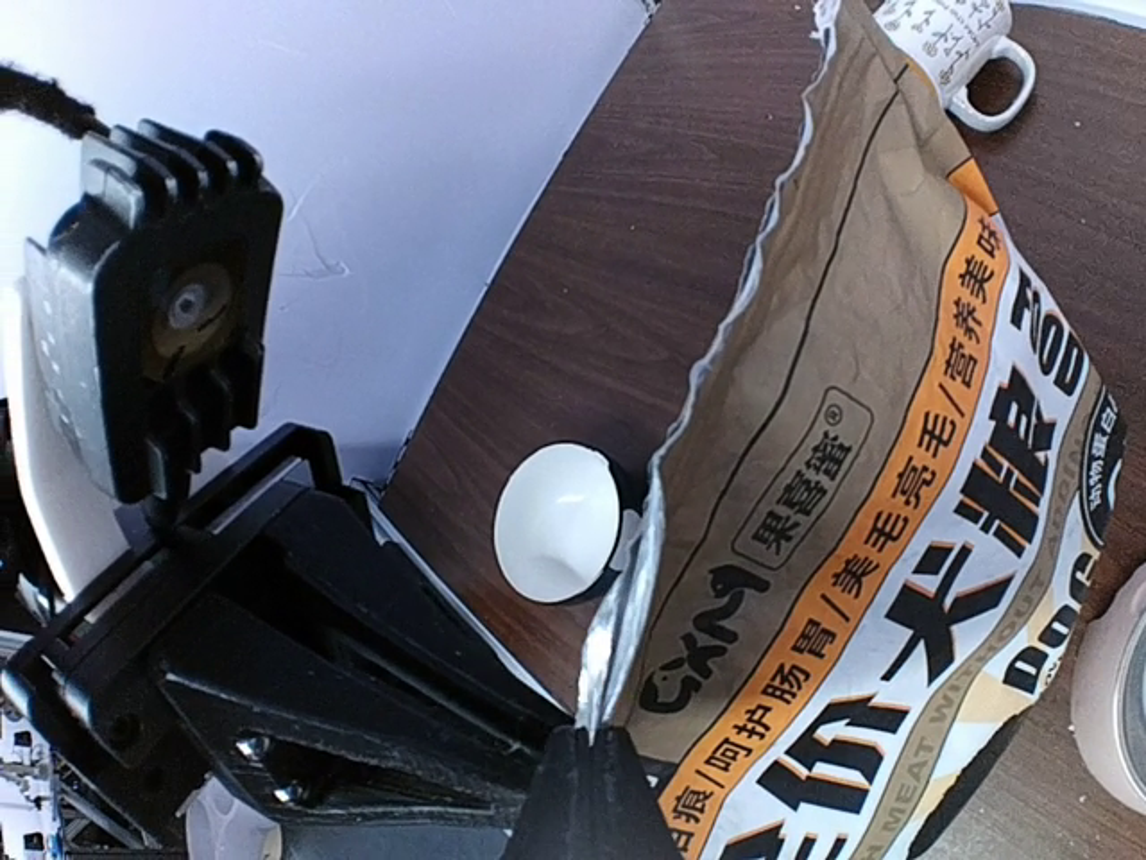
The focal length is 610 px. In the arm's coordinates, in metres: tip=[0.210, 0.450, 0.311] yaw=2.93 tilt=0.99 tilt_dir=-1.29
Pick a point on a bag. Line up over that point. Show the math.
Bag: at (885, 470)
Where the gripper would land: (690, 732)
Gap right in the image: about 0.047 m
Gap up in the image: about 0.051 m
Image right, in the arm's axes = (cos(yaw), sin(yaw)) = (cos(2.93), sin(2.93)) = (-0.978, 0.210)
Image up, in the arm's axes = (-sin(yaw), cos(yaw)) = (-0.210, -0.978)
Move = gap right * image right + gap up * image up = 0.047 * (-0.978, 0.210) + 0.051 * (-0.210, -0.978) = (-0.057, -0.040) m
New position = tip + move = (0.210, 0.450) + (-0.057, -0.040) = (0.153, 0.410) m
Distance to move = sqrt((-0.057)^2 + (-0.040)^2) = 0.070 m
Already lined up (within 0.02 m)? 0.070 >= 0.02, so no
